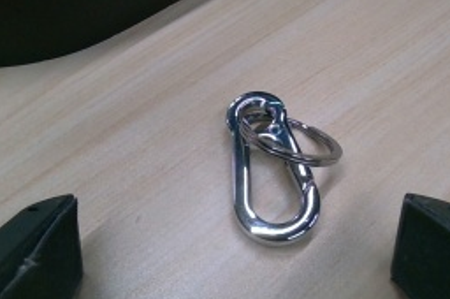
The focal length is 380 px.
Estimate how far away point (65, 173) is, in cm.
11.5
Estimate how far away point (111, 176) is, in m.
0.115
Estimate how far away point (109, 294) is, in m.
0.099
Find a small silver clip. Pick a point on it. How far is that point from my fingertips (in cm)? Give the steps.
Where the fingertips would meet: pixel (233, 215), depth ≈ 11.4 cm
Small silver clip: pixel (259, 108), depth ≈ 12.3 cm
Ahead = object depth - fingertip depth = 12.3 - 11.4 = 0.9 cm
Right of the fingertips ≈ 0.9 cm
Down from the fingertips ≈ -3.4 cm
Straight-line distance = √(ahead² + right² + down²) = √(0.9² + 0.9² + (-3.4)²) = 3.6 cm
